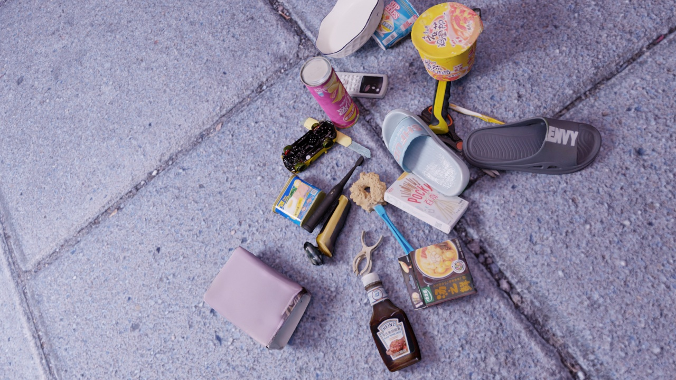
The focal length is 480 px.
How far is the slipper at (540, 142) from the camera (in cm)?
96.5
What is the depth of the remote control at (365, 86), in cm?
117.2
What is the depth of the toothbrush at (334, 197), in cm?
109.3
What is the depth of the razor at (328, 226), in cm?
107.1
